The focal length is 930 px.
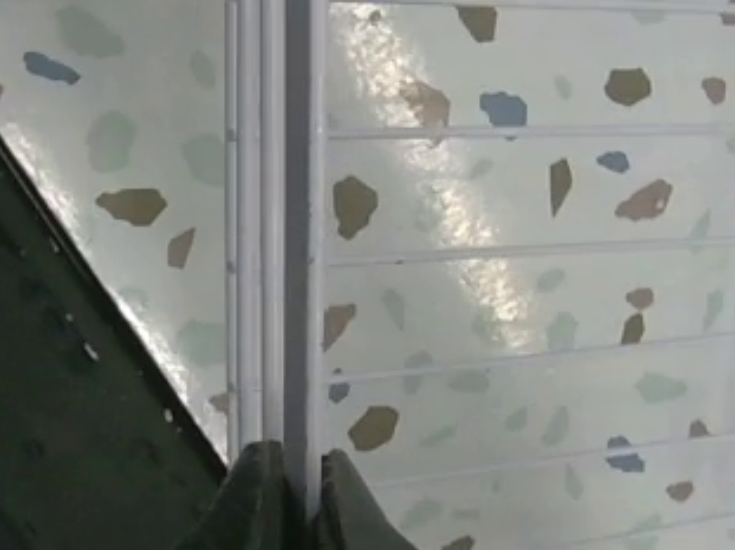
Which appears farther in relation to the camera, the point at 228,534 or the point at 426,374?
the point at 426,374

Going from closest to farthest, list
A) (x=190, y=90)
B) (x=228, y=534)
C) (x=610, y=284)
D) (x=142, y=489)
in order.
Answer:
1. (x=228, y=534)
2. (x=190, y=90)
3. (x=142, y=489)
4. (x=610, y=284)

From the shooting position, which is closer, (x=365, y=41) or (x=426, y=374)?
(x=365, y=41)

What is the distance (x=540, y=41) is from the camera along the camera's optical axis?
30.4cm

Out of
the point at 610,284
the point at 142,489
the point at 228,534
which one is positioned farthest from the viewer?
the point at 610,284

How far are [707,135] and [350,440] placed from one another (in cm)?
15.9

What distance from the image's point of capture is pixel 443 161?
1.003ft

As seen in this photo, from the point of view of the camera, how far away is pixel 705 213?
33.1cm

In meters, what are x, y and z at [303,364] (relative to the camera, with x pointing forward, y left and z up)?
(0.121, 0.008, -0.012)

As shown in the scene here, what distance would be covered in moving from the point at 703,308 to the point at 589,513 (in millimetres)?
86

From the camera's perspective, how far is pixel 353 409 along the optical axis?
318mm

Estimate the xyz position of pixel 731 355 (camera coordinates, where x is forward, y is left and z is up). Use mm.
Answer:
(347, -133, -30)

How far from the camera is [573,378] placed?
334 millimetres

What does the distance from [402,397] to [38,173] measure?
14.0 cm

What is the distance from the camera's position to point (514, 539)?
1.131 feet

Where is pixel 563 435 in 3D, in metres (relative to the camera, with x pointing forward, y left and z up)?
(0.339, -0.071, -0.059)

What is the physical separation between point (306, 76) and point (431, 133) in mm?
188

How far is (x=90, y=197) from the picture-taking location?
282 millimetres

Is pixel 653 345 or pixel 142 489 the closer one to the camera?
pixel 142 489

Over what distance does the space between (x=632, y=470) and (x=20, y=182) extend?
0.782ft

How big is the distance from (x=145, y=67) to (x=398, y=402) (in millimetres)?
138

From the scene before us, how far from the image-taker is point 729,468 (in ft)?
1.176

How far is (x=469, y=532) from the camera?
0.339 m
